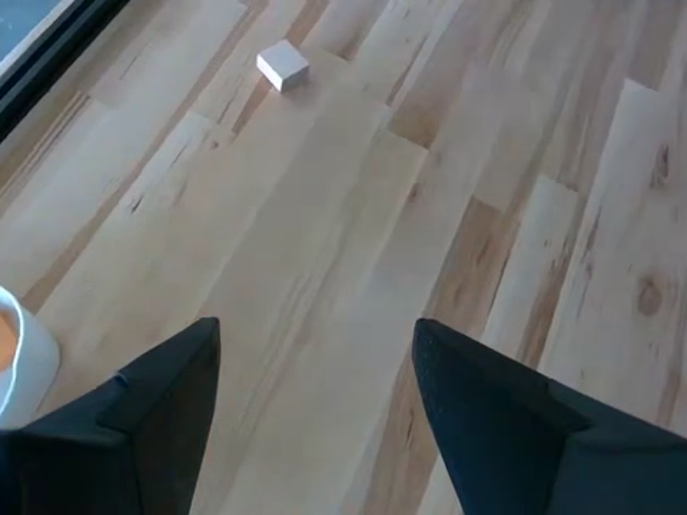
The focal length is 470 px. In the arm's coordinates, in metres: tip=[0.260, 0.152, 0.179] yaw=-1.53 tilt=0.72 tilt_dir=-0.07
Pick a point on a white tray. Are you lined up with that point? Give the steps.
White tray: pixel (37, 344)
Spot straight below the gripper: (268, 402)
Error right in the picture ~ -0.127 m
Error up in the picture ~ 0.025 m
Picture right, in the arm's axes = (cos(yaw), sin(yaw)) = (cos(-1.53), sin(-1.53)) = (0.041, -0.999)
Picture up, in the arm's axes = (-sin(yaw), cos(yaw)) = (0.999, 0.041)
Move = error right * picture right + error up * picture up = -0.127 * (0.041, -0.999) + 0.025 * (0.999, 0.041) = (0.020, 0.128) m
Goal = tip + move = (0.260, 0.152) + (0.020, 0.128) = (0.280, 0.280) m
Length of the move = sqrt(0.020**2 + 0.128**2) = 0.130 m
Lined up (within 0.02 m)? 0.130 >= 0.02, so no
